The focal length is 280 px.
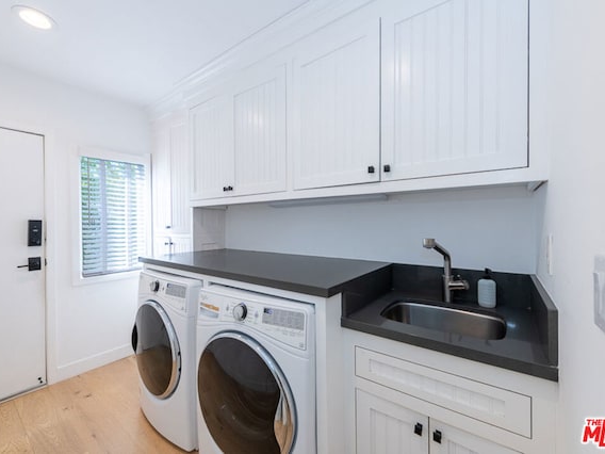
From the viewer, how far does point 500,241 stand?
1.37m

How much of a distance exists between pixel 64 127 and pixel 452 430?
3214mm

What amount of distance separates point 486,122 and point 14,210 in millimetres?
3001

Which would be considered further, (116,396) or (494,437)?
(116,396)

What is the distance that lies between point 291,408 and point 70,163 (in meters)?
2.62

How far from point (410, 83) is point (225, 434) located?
179cm

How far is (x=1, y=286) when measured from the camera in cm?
197

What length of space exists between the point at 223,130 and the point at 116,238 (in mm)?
1583

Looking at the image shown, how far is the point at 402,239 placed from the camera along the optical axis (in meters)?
1.63

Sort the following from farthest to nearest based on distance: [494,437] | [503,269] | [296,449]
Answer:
[503,269] → [296,449] → [494,437]

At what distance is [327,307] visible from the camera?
3.55ft

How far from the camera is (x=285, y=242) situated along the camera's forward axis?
2.14m

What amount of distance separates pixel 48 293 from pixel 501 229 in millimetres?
3151

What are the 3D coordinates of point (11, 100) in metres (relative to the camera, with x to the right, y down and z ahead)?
(-2.19, -0.95, 2.03)

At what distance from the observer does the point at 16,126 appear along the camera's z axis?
2.03 m

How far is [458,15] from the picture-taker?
1.11 m

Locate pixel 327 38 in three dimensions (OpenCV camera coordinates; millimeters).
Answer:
(127, -977, 1469)

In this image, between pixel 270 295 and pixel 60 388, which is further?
pixel 60 388

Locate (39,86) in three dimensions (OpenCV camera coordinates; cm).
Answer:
(-210, -112, 217)

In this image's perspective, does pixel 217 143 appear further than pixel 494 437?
Yes

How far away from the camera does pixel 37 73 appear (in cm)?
213

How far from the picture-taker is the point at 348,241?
1.83m

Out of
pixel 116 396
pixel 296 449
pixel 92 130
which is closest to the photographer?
pixel 296 449
